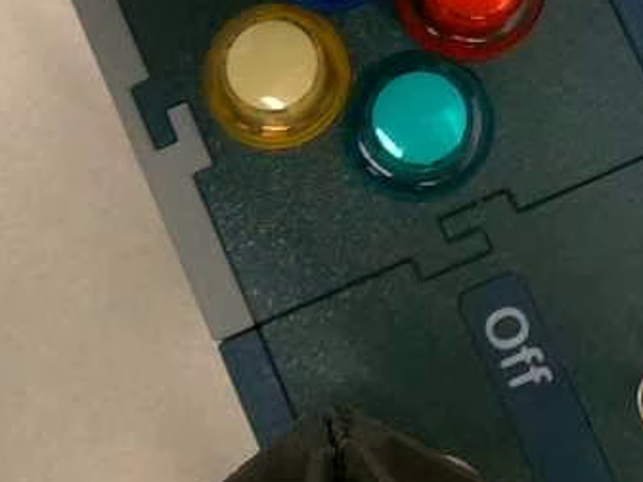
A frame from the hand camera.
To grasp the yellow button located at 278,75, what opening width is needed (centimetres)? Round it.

3 centimetres

